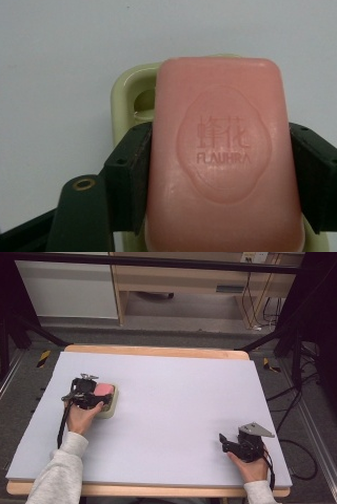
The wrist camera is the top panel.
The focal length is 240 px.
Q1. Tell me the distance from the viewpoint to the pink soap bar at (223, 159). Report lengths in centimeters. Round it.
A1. Approx. 8cm.

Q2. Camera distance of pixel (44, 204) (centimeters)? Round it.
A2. Approx. 14cm.

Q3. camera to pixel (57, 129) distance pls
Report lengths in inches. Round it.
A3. Approx. 6in.

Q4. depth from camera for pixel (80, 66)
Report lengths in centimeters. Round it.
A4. Approx. 18cm.

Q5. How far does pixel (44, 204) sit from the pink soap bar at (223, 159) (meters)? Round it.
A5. Approx. 0.11m.

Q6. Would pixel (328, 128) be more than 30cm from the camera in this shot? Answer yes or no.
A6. No.

